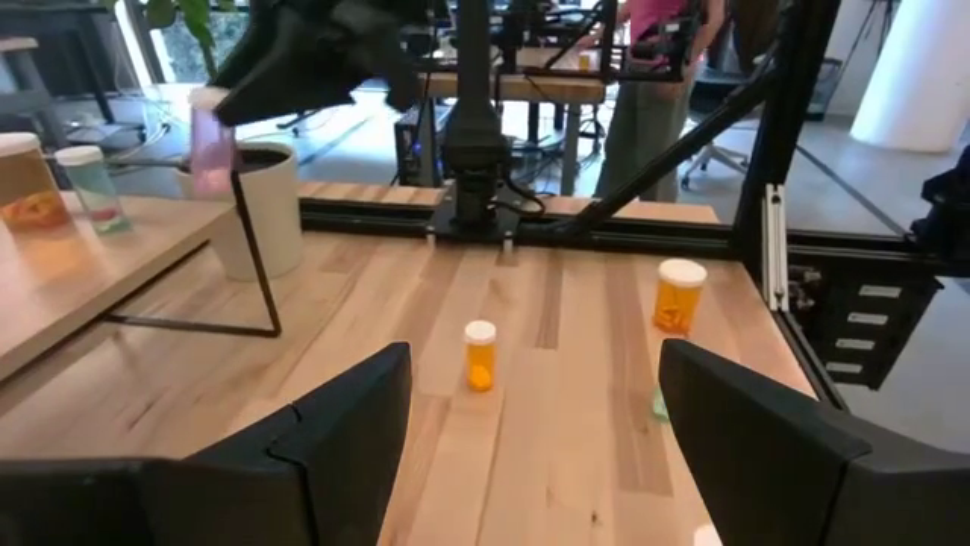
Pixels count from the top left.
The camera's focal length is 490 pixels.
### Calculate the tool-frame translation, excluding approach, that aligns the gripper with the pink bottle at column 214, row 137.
Left: 17.9cm / up: 3.4cm

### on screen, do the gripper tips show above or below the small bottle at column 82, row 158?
Below

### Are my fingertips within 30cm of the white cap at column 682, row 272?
No

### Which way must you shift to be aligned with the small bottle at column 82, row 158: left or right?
Left

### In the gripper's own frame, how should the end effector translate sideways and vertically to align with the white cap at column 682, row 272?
Right: 18.2cm / down: 10.7cm

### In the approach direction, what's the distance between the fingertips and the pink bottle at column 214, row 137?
Approximately 21.2cm

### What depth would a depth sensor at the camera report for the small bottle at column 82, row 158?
Approximately 35.4cm

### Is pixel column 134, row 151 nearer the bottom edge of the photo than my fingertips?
No

